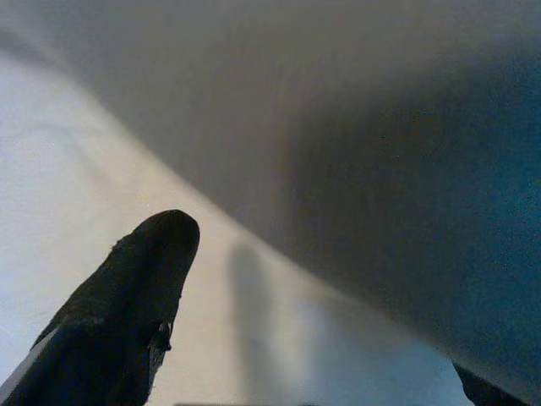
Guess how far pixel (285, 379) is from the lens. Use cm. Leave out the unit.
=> 14.5
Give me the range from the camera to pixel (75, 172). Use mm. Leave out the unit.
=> 202
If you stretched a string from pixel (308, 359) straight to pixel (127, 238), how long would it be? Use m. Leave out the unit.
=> 0.099
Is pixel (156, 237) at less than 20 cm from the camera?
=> Yes.
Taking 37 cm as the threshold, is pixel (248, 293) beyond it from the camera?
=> No.
